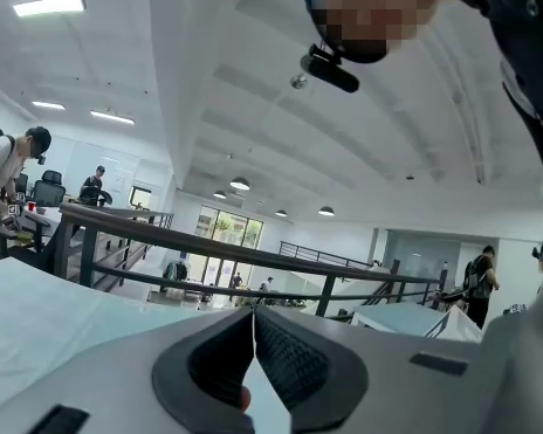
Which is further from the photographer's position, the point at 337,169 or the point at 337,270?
the point at 337,169

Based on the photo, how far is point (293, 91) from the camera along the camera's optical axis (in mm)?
2827

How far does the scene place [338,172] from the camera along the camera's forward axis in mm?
5615

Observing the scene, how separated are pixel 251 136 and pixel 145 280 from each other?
14.990ft

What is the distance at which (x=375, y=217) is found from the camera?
531.7 cm

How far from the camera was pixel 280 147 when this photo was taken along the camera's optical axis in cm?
484.7

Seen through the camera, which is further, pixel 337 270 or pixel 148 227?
pixel 337 270

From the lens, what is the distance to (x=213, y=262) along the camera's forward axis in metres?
7.723

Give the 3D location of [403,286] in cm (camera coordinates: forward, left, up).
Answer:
(173.5, -154.3, -77.8)

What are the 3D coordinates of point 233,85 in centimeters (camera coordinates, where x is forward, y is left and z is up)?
(278.0, 64.7, 242.6)

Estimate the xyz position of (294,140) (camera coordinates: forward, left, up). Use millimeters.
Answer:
(4448, -618, 1996)

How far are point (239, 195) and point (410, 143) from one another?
5.294 m

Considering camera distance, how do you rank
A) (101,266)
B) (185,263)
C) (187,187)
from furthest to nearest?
(185,263) > (187,187) > (101,266)

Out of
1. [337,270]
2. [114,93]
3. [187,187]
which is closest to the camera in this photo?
[337,270]

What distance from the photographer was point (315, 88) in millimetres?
2622

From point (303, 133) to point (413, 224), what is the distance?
13.083 feet

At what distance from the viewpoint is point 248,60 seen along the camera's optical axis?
2256 mm

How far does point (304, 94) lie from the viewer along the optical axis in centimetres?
282.5

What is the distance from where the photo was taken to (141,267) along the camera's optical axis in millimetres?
2296

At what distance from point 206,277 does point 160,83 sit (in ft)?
25.684

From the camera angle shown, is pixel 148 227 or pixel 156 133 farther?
pixel 156 133

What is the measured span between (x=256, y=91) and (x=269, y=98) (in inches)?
11.55

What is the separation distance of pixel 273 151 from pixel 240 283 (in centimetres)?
575.7
